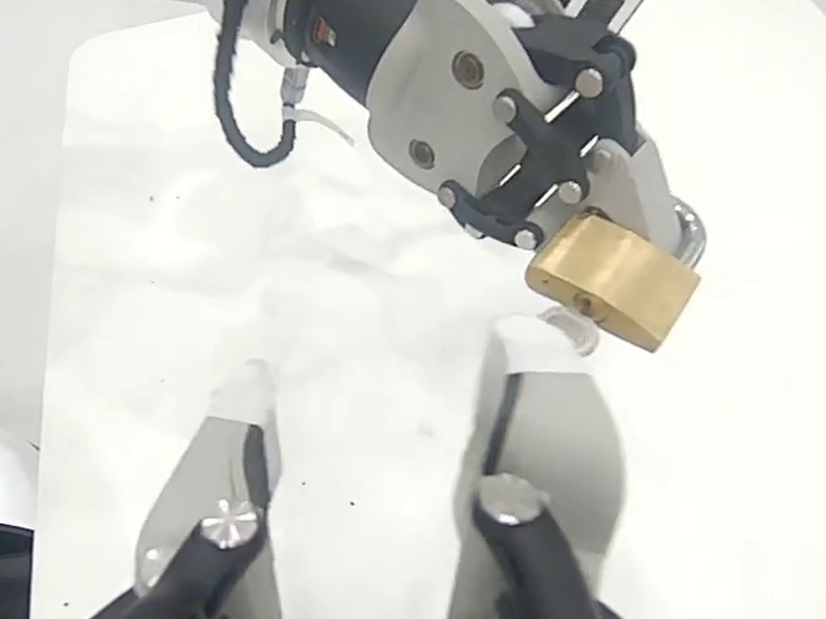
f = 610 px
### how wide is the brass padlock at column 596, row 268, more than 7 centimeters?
no

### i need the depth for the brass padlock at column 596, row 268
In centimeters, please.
Close to 18.9 centimeters.

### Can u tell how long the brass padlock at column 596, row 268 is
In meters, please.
It measures roughly 0.046 meters.

